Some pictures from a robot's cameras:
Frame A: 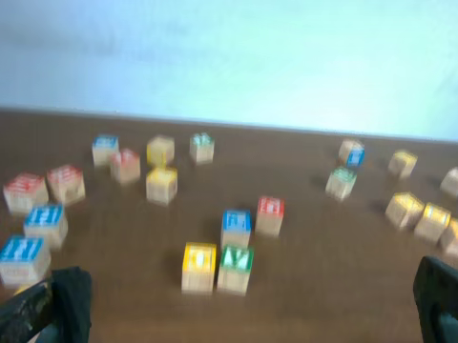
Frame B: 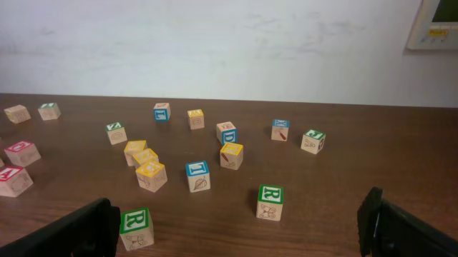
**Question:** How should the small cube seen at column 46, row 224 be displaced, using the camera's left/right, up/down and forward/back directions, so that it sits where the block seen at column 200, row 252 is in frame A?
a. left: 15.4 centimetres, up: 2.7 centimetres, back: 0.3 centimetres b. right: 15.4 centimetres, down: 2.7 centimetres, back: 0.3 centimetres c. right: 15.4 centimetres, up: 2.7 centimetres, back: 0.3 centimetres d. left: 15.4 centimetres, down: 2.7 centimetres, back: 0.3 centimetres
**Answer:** b. right: 15.4 centimetres, down: 2.7 centimetres, back: 0.3 centimetres

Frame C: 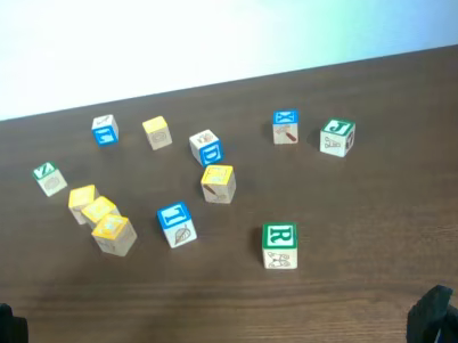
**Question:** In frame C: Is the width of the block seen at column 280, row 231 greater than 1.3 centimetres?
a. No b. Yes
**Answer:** b. Yes

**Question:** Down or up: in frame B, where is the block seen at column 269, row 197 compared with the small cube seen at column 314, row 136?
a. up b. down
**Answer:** b. down

